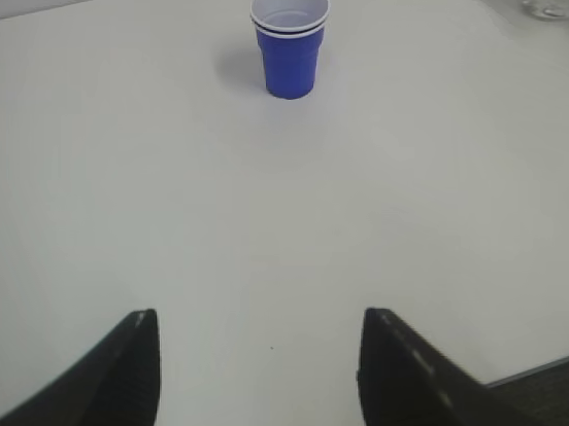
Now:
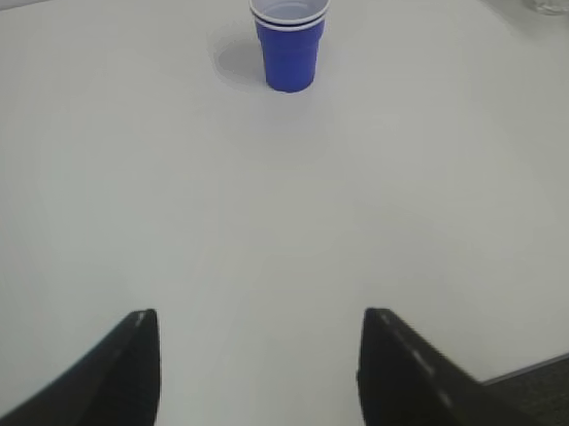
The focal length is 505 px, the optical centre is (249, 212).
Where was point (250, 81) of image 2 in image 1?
[251, 88]
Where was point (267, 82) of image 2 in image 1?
[267, 89]
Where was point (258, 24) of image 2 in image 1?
[258, 31]
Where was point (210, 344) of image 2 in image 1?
[212, 349]
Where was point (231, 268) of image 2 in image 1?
[233, 273]
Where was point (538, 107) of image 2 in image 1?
[538, 111]
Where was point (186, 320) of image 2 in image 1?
[188, 325]
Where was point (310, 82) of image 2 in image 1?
[311, 88]
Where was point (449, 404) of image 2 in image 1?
on the gripper
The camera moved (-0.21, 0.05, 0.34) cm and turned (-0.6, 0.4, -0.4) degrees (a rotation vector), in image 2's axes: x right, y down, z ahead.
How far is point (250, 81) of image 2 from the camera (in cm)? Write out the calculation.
Same point in image 1: (251, 88)
Lens distortion: small
Corrected for the turn = (251, 88) rotated by (0.6, -0.4, 0.4) degrees = (248, 82)
Disparity in x = 248 - 250 = -2 px, too small to triangulate
Depth: about 52.0 cm
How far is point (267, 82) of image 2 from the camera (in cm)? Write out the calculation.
Same point in image 1: (267, 89)
Lens distortion: small
Corrected for the turn = (267, 89) rotated by (0.6, -0.4, 0.4) degrees = (264, 84)
Disparity in x = 264 - 267 = -3 px, too small to triangulate
Depth: about 51.7 cm
